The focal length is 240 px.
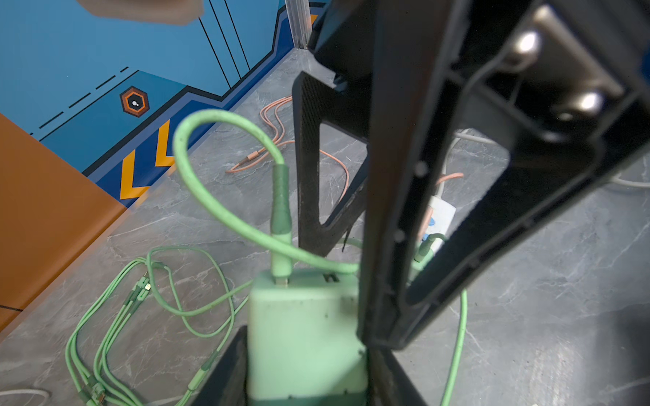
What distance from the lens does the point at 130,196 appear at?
0.445 meters

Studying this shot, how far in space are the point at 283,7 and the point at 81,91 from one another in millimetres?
489

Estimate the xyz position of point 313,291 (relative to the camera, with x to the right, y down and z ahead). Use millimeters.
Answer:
(-4, 27, 80)

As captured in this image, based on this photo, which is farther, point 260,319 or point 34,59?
point 34,59

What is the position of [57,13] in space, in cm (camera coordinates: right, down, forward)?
(-34.7, -23.1, 29.2)

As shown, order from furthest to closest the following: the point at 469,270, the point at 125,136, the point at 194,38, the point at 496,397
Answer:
1. the point at 194,38
2. the point at 125,136
3. the point at 496,397
4. the point at 469,270

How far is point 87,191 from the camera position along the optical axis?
38.3 centimetres

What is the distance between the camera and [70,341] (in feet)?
0.988

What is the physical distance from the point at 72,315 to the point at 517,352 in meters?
0.553

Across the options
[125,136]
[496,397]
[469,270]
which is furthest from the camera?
[125,136]

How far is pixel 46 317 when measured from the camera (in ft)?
1.075

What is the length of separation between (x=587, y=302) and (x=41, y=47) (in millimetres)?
701

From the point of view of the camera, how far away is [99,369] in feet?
0.928

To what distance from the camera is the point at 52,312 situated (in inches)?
13.03

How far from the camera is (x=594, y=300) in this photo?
0.906 feet

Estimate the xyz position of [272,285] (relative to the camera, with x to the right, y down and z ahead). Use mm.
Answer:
(-18, 26, 81)

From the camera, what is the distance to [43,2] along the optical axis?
27.9cm

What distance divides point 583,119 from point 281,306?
0.289 ft

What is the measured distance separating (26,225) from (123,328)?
0.701ft

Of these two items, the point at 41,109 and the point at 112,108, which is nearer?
the point at 41,109

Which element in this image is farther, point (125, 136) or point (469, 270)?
point (125, 136)

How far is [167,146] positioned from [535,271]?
2.018 ft

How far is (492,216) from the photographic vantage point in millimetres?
70
